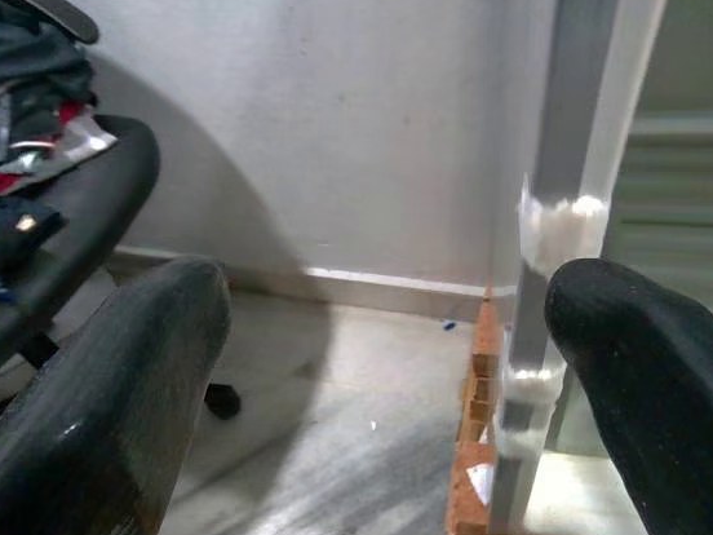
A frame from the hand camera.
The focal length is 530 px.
How far away does the point at [404, 115] sit from the point where this was shot in millimeters? Number only.
=> 703
At which pixel can you see the chair, and how far away, in millimeters? Don't guess: give 'absent' if it isn't shown.
=> [62, 216], 574 mm
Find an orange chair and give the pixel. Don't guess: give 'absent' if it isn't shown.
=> absent
